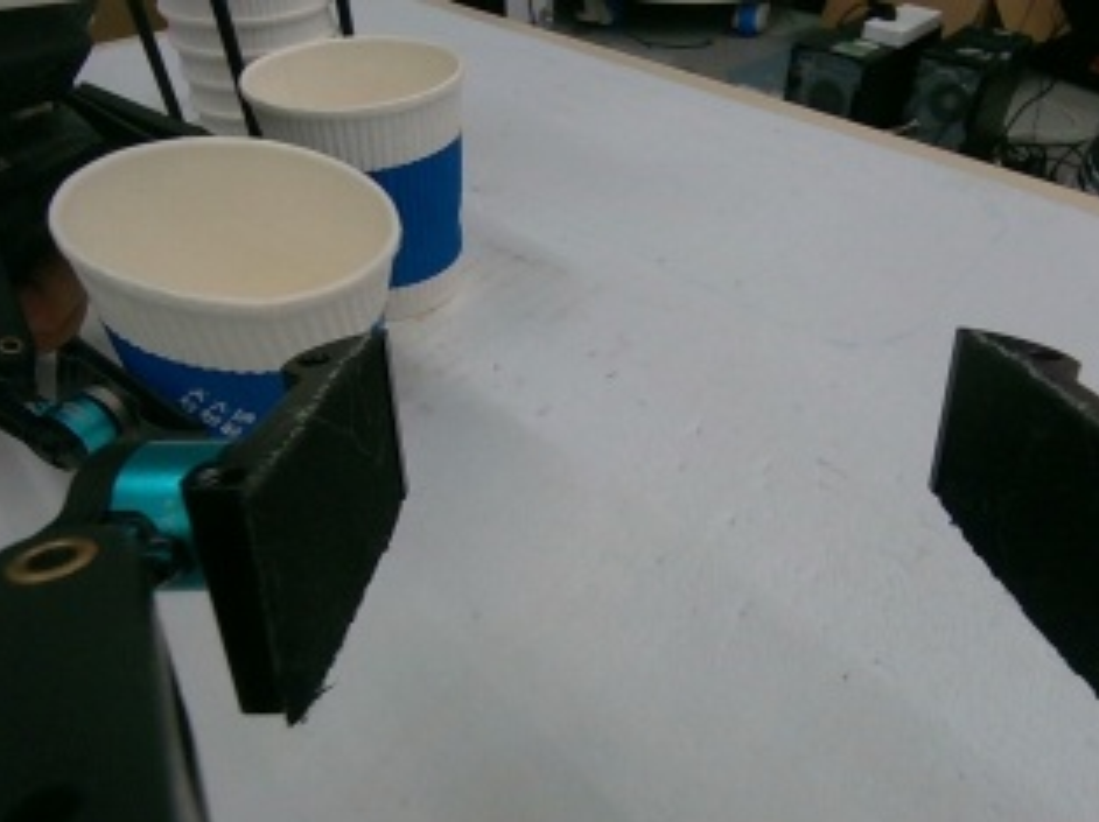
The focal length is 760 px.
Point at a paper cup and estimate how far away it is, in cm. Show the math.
Position in the image: (225, 236)
Opposite edges: (113, 341), (330, 159)
Size in the image = √((330 − 113)² + (341 − 159)²) = 283 px
Physical size ≈ 7.3 cm
Distance = focal length × physical size ÷ size in the image = 760 × 7.3 ÷ 283 = 19.6 cm
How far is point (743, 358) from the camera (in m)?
0.30
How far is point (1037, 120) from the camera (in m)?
2.17
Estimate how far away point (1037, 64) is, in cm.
245.9
